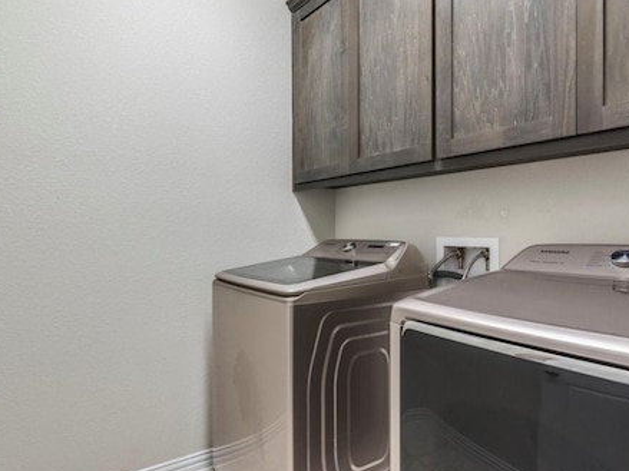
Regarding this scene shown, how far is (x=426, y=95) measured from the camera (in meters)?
1.33

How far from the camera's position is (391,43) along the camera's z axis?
4.72ft

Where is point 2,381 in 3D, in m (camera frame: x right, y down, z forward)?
(-1.13, 0.53, 1.17)

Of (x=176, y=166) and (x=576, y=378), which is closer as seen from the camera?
(x=576, y=378)

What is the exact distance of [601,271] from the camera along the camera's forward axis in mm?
1113

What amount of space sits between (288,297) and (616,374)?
73cm

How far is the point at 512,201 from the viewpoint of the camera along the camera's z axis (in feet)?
4.81

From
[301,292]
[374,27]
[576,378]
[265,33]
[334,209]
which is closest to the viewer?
[576,378]

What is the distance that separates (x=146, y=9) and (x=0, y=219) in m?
1.05

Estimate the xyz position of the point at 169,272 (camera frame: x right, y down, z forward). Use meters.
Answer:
(-0.66, 0.17, 1.57)

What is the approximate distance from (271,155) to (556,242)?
4.02 ft

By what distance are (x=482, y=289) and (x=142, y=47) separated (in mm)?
1554

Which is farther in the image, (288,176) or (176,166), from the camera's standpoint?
(288,176)

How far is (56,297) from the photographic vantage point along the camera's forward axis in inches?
50.6

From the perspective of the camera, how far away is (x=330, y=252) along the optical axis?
184 cm

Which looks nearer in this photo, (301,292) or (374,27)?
(301,292)

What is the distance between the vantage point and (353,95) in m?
1.59

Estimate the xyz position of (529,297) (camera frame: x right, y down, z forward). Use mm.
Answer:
(486, 143, 953)

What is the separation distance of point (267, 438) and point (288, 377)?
0.88 feet

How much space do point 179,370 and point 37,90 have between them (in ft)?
4.20

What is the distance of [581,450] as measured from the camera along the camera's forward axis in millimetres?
672

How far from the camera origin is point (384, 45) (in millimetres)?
1465

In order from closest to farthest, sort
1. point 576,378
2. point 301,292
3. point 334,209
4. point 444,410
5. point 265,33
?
point 576,378 → point 444,410 → point 301,292 → point 265,33 → point 334,209
